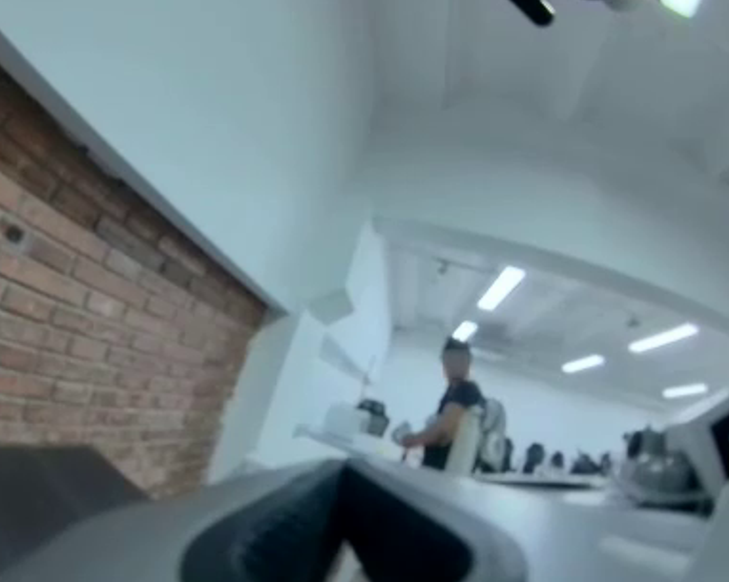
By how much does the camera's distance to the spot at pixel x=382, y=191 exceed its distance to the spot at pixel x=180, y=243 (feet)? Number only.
2.9
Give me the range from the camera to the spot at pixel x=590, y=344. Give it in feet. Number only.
15.0
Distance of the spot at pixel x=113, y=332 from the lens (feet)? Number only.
1.9
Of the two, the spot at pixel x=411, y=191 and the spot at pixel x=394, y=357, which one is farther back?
spot at pixel x=394, y=357
